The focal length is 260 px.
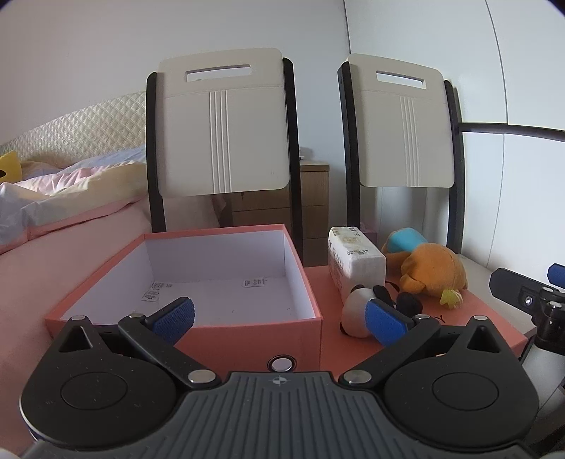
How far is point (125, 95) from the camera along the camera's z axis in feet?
3.548

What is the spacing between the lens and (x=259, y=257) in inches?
20.37

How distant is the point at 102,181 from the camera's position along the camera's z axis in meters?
0.445

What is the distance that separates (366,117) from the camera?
0.521 m

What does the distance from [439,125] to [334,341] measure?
580mm

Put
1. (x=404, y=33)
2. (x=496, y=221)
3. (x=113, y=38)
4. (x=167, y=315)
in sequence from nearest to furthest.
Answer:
(x=167, y=315) < (x=496, y=221) < (x=404, y=33) < (x=113, y=38)

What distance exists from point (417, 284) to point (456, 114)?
0.506m

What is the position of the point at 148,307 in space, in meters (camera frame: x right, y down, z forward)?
(-0.238, 0.128, 0.430)

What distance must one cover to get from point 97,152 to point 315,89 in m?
1.211

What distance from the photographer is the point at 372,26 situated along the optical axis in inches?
33.83

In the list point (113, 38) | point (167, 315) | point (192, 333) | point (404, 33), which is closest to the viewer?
point (167, 315)

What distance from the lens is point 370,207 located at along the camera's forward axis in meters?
1.262

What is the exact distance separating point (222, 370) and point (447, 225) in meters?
0.725

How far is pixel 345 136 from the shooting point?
0.541m

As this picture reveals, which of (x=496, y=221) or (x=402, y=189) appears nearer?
(x=496, y=221)

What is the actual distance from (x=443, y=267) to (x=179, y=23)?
5.339 feet

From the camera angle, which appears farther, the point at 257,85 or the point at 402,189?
the point at 402,189

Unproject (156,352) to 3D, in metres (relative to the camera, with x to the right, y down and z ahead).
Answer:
(-0.038, 0.035, 0.069)

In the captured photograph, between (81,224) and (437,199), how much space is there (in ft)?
3.007

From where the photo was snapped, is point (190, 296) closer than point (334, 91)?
Yes

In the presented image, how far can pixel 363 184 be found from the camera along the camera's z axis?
553mm

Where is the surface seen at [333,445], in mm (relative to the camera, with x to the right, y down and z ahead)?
(10, 40, 38)

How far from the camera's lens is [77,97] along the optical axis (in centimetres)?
107.0
